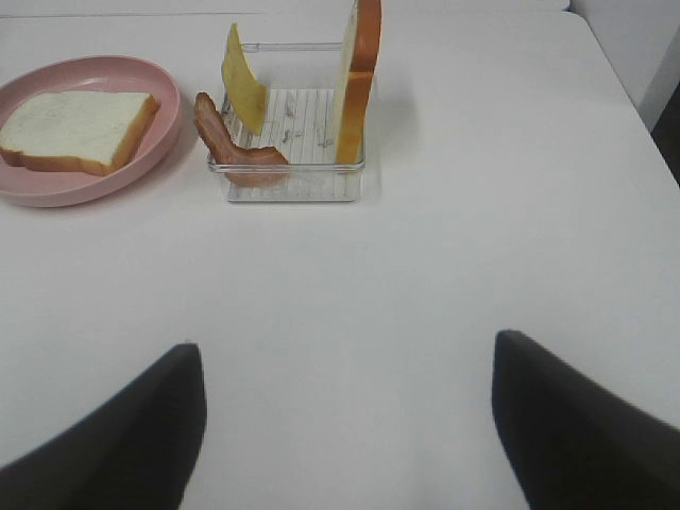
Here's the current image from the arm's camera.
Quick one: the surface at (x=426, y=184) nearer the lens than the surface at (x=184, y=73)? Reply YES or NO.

YES

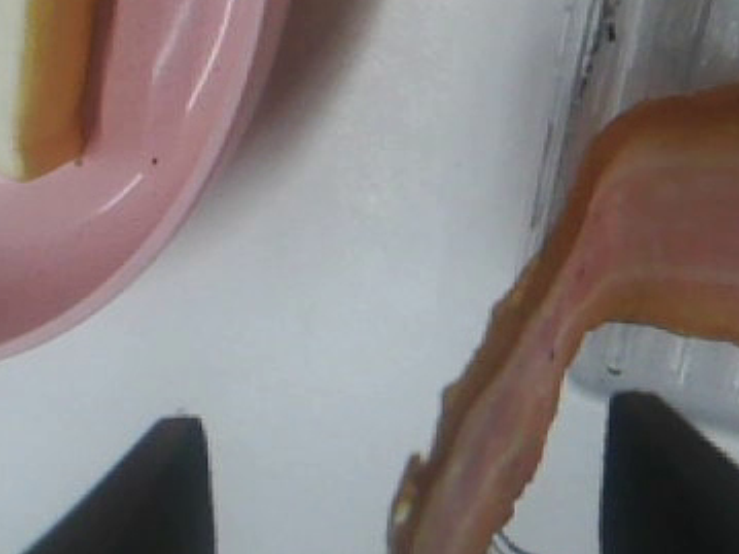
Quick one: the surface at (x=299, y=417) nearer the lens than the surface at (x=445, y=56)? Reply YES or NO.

NO

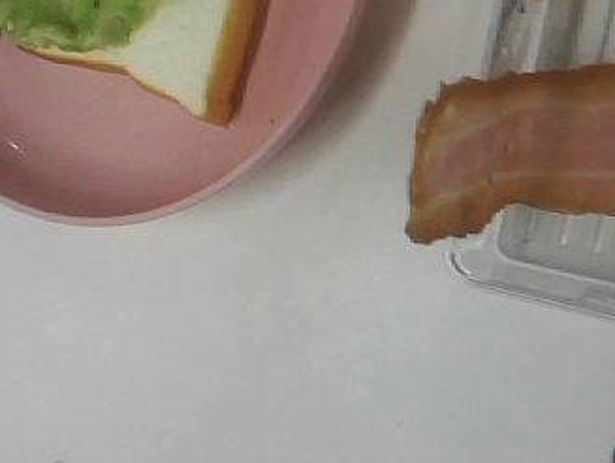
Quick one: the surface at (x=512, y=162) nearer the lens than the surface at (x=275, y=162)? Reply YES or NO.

YES

